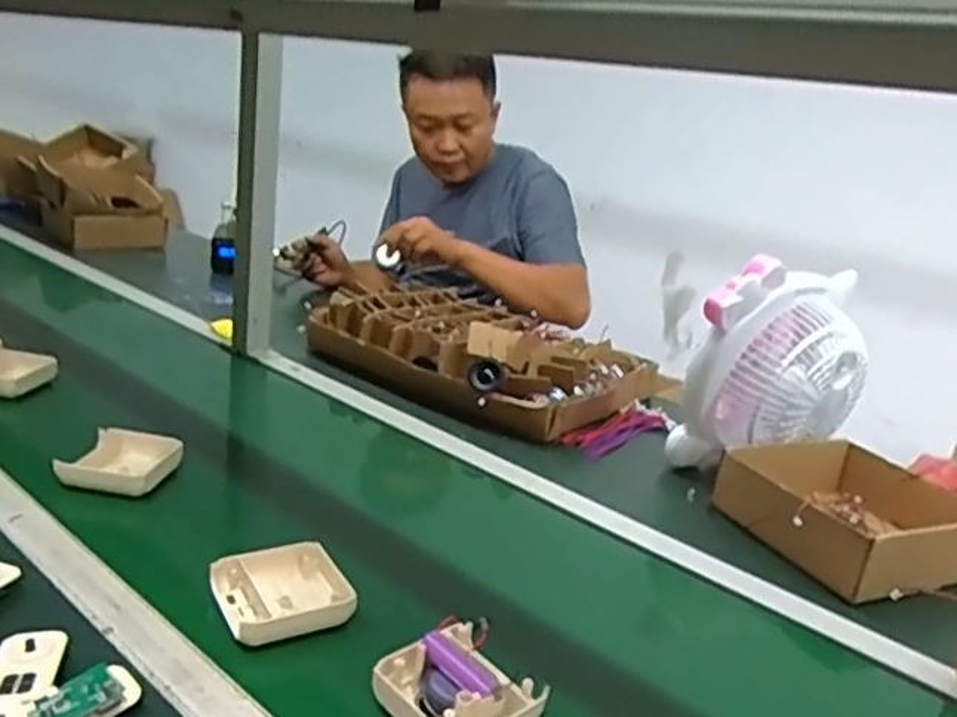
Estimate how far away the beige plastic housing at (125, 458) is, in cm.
82.8
